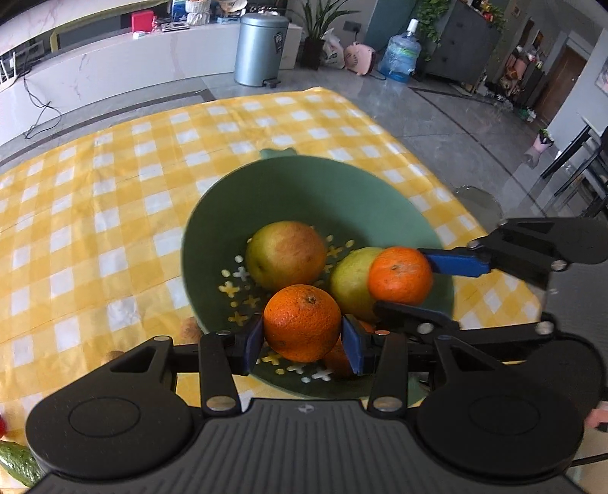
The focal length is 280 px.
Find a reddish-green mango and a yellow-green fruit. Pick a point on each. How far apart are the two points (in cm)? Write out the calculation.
Reddish-green mango: pixel (285, 255), depth ≈ 20.3 cm
Yellow-green fruit: pixel (350, 281), depth ≈ 21.1 cm
Difference in the image plane ≈ 5.2 cm
Depth difference = 21.1 - 20.3 = 0.8 cm
Straight-line distance = √(difference in the image plane² + depth difference²) = √(5.2² + 0.8²) = 5.3 cm
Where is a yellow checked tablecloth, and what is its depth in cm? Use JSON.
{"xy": [114, 171], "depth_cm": 28.2}
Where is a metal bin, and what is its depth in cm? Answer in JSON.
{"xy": [260, 49], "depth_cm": 112.8}
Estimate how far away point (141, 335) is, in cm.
19.6
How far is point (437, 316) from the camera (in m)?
0.132
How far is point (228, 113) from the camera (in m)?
0.389
